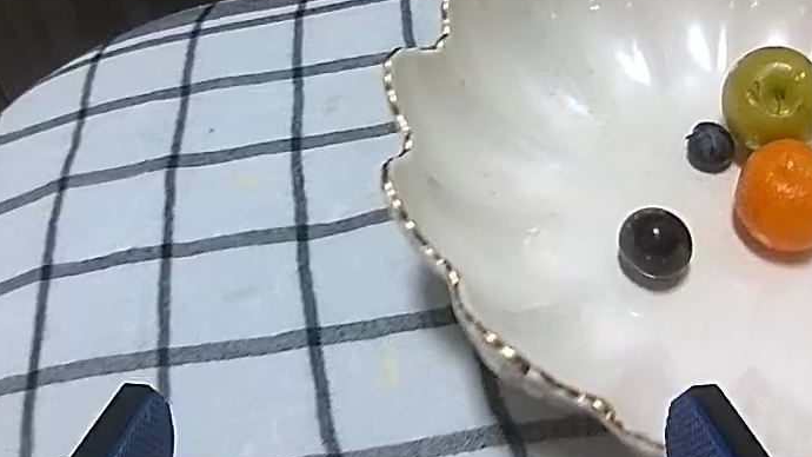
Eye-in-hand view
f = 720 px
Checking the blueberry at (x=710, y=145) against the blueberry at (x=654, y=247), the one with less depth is the blueberry at (x=654, y=247).
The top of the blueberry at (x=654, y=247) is 0.031 meters above the table.
